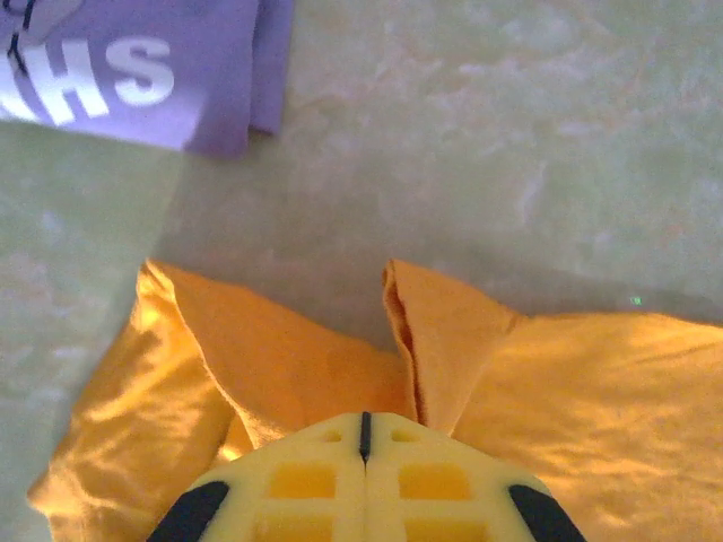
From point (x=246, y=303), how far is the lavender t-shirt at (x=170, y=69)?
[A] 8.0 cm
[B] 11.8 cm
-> [B] 11.8 cm
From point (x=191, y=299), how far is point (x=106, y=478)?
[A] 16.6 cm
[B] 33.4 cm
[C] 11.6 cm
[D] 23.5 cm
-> [C] 11.6 cm
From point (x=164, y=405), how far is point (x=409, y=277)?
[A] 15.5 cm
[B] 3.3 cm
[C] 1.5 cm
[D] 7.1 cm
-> [A] 15.5 cm
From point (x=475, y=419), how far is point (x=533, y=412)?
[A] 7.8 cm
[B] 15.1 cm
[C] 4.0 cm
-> [C] 4.0 cm
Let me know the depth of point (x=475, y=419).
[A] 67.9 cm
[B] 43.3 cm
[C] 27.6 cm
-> [C] 27.6 cm
